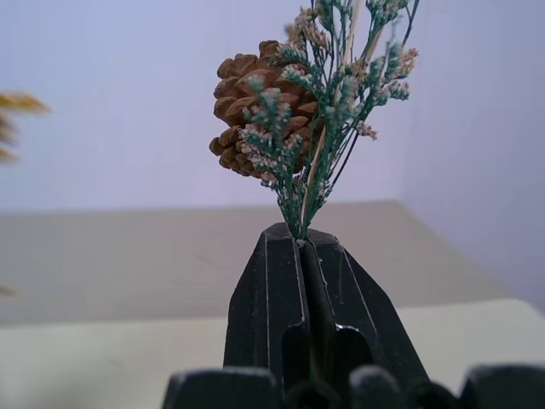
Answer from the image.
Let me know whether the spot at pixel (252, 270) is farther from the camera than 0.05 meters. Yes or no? yes
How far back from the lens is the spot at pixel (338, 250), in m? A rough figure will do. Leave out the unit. 0.08
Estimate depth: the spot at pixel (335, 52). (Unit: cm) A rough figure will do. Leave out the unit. 9
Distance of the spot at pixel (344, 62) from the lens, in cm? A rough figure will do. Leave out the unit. 9
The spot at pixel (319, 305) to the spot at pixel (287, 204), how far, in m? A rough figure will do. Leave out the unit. 0.03
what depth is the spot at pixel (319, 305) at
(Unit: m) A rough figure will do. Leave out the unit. 0.07
